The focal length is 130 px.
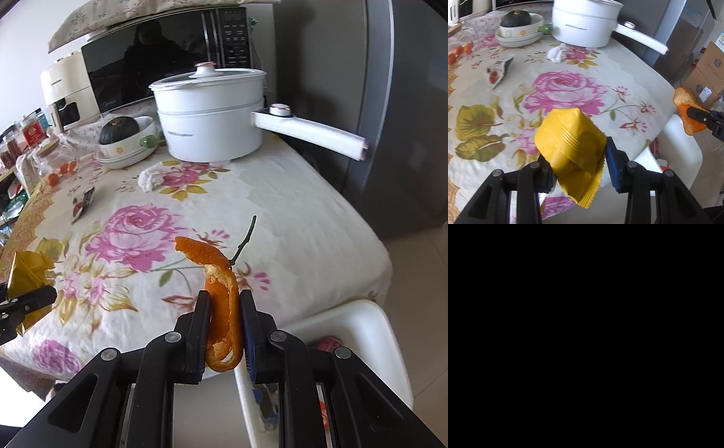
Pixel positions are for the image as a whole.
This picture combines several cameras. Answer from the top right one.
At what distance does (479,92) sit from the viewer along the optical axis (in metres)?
0.21

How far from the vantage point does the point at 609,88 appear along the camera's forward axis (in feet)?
0.96

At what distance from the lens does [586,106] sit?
0.813 feet

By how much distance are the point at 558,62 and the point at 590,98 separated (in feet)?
0.45

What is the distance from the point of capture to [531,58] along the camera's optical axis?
0.30 meters

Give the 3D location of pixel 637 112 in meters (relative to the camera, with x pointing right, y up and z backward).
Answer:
(0.113, -0.002, -0.267)

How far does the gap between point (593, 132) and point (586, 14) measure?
0.33 m

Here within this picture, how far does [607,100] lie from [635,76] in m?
0.15

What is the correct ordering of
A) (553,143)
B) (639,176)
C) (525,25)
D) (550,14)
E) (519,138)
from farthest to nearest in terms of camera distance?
(550,14) > (525,25) > (519,138) > (553,143) > (639,176)

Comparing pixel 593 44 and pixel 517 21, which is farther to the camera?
pixel 593 44

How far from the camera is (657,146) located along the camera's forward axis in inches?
17.03

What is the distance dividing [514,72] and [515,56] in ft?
0.26

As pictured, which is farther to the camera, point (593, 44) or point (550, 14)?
point (550, 14)

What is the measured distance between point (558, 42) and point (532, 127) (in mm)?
309

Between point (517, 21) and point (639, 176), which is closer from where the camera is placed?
point (639, 176)

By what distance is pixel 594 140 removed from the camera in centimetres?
9.5

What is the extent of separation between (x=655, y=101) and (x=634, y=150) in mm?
162

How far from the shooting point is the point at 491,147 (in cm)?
16.2

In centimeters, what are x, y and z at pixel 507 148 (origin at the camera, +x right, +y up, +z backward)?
(-12.3, -5.8, -17.1)

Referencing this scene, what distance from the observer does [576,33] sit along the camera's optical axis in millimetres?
323

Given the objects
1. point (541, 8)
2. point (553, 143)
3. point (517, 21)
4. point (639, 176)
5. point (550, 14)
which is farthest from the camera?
point (550, 14)

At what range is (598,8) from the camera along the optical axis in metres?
0.26

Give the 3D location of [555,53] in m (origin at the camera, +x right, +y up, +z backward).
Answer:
(-0.077, 0.149, -0.296)
